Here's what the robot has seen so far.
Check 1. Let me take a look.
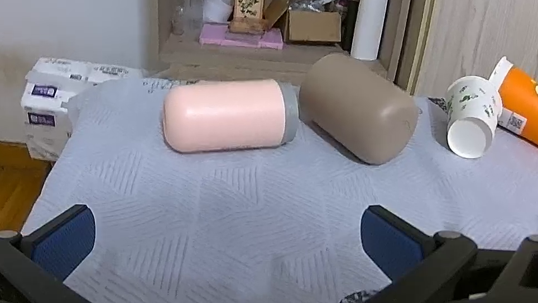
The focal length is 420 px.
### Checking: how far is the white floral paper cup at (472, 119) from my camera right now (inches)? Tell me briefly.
It's about 14.4 in away.

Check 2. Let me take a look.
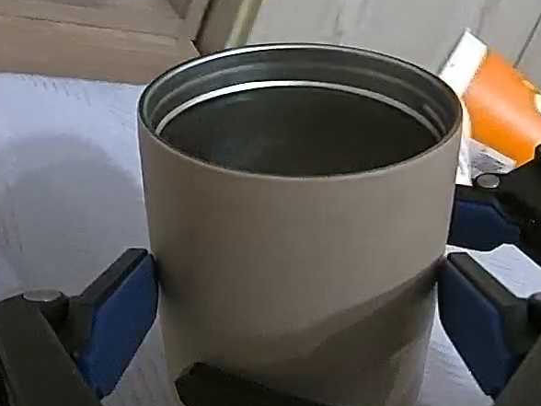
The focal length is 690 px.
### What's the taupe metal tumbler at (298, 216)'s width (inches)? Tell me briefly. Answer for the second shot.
Around 2.4 in, I'd say.

